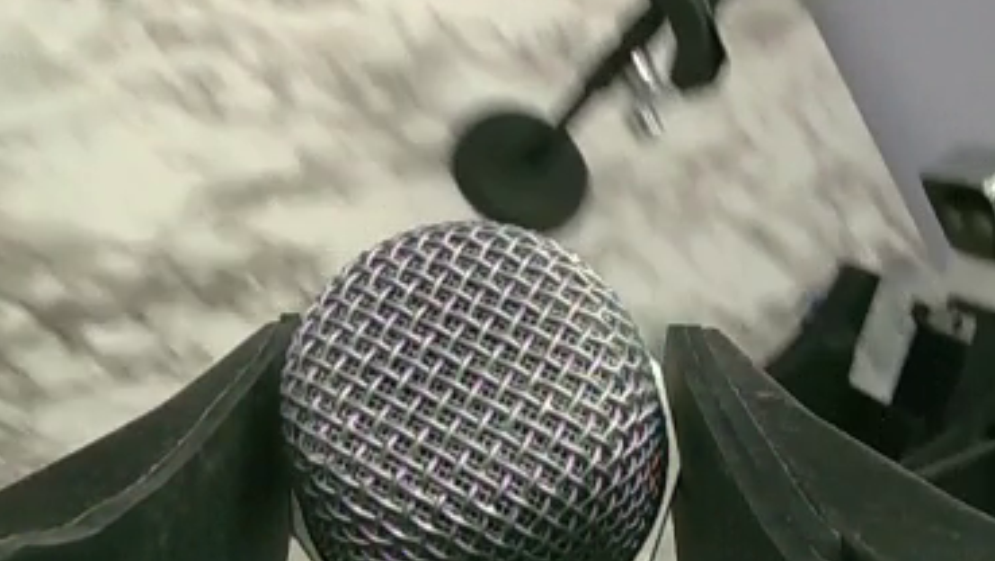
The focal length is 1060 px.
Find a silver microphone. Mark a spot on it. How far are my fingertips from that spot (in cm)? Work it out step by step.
Where the fingertips would meet: at (498, 351), depth ~ 14.9 cm
Silver microphone: at (478, 432), depth ~ 12.4 cm
Forward = object depth - fingertip depth = 12.4 - 14.9 = -2.5 cm
Right of the fingertips ~ -0.1 cm
Down from the fingertips ~ 0.6 cm
Distance = sqrt(forward**2 + right**2 + down**2) = sqrt((-2.5)**2 + (-0.1)**2 + 0.6**2) = 2.6 cm
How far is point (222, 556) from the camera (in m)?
0.106
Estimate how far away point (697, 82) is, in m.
0.602
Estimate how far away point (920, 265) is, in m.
0.971
